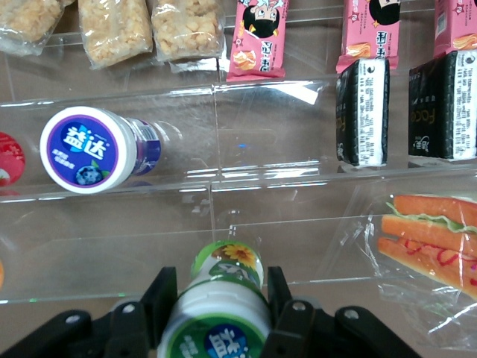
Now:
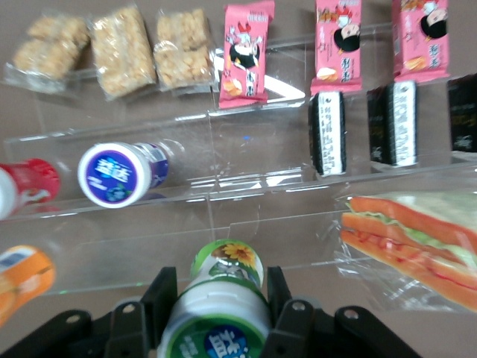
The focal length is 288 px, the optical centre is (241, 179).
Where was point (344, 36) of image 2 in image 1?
[382, 5]
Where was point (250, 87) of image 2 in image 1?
[265, 61]
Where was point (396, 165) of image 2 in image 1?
[452, 159]
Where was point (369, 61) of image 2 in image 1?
[403, 42]
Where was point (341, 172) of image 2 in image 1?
[381, 164]
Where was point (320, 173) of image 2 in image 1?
[354, 163]
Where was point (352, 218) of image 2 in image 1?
[398, 222]
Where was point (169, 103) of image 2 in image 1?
[167, 80]
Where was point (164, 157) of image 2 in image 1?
[156, 137]
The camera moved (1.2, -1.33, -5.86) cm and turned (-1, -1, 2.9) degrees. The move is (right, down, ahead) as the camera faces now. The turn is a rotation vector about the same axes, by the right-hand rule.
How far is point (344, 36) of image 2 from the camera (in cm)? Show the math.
Match in image 1: (382, 5)
Lens distortion: small
With the camera's turn undone = (382, 5) rotated by (1, 1, -2.9) degrees = (381, -11)
Parallax in y = -11 − 36 = -47 px
Pixels from centre = -11 − 179 = -190 px
Depth = (focal length × move down − pixels from centre × move ahead) ÷ parallax = (288 × (-1.33) − (-190) × (-5.86)) ÷ (-47) = (-383.04 − 1113.4) ÷ (-47) = -1496.44 ÷ (-47) = 31.8 cm
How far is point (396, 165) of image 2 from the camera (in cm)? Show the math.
Match in image 1: (452, 159)
Lens distortion: small
With the camera's turn undone = (452, 159) rotated by (1, 1, -2.9) degrees = (459, 143)
Parallax in x = 459 − 396 = 63 px
Pixels from centre = 459 − 241 = 218 px
Depth = (focal length × move right − pixels from centre × move ahead) ÷ parallax = (288 × 1.2 − 218 × (-5.86)) ÷ 63 = (345.6 − (-1277.48)) ÷ 63 = 1623.08 ÷ 63 = 25.8 cm
